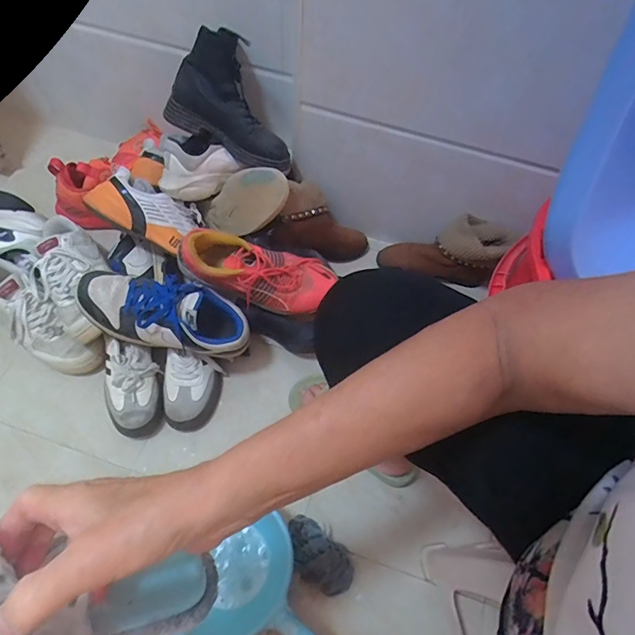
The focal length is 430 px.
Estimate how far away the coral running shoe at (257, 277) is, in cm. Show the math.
Opposite edges: (179, 245), (333, 287)
Actual size parallel to the image plane ≈ 28.0 cm
Apparent size = sqrt((333 - 179)^2 + (287 - 245)^2) = 160 px
Depth = focal length * actual size / apparent size = 430 * 28.0 / 160 = 75.2 cm
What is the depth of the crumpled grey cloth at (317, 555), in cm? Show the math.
Opposite edges: (288, 524), (352, 580)
Actual size parallel to the image plane ≈ 13.1 cm
Apparent size = sqrt((352 - 288)^2 + (580 - 524)^2) = 85 px
Depth = focal length * actual size / apparent size = 430 * 13.1 / 85 = 66.3 cm
